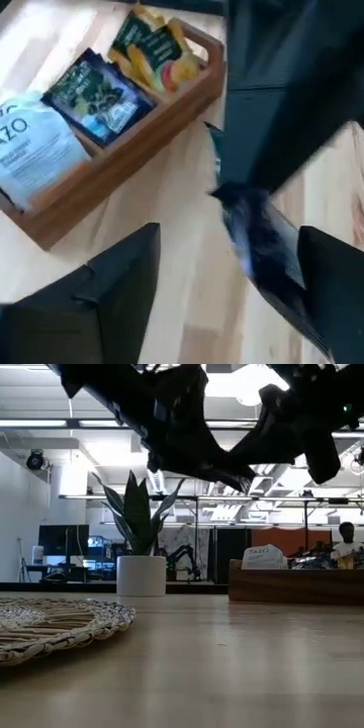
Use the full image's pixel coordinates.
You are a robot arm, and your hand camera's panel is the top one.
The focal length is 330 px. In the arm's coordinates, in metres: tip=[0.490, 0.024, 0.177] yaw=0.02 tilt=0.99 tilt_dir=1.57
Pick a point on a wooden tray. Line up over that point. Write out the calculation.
Wooden tray: pixel (124, 162)
Going straight down, the gripper lands at: (236, 242)
Error right in the image: about -0.079 m
Error up in the image: about 0.139 m
Image right, in the arm's axes = (cos(yaw), sin(yaw)) = (cos(0.02), sin(0.02)) = (1.000, 0.020)
Image up, in the arm's axes = (-sin(yaw), cos(yaw)) = (-0.020, 1.000)
Move = error right * image right + error up * image up = -0.079 * (1.000, 0.020) + 0.139 * (-0.020, 1.000) = (-0.082, 0.137) m
Goal = tip + move = (0.490, 0.024) + (-0.082, 0.137) = (0.408, 0.161) m
Length of the move = sqrt((-0.082)^2 + 0.137^2) = 0.160 m
Lined up before moving (within 0.02 m)? 0.160 >= 0.02, so no
